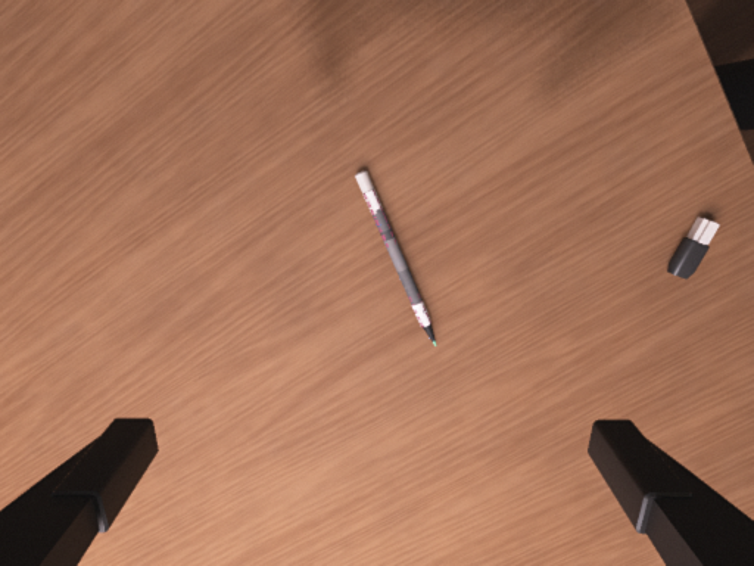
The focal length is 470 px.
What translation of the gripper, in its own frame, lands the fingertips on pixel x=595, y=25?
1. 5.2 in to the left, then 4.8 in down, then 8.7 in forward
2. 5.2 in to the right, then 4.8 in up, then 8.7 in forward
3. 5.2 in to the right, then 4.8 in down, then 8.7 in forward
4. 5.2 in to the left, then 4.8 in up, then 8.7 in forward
2.

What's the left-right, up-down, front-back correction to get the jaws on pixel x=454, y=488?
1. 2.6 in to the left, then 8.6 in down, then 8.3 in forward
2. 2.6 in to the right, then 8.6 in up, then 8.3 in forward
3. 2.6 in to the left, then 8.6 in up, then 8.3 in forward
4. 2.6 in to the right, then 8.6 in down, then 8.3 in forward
4.

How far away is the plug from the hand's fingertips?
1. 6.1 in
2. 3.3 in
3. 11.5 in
3.

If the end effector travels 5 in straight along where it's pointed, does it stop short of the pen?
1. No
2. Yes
2.

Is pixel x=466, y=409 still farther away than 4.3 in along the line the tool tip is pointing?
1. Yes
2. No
1.

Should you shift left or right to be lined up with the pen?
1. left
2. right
2.

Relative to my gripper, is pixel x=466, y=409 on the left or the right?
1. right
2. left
1.

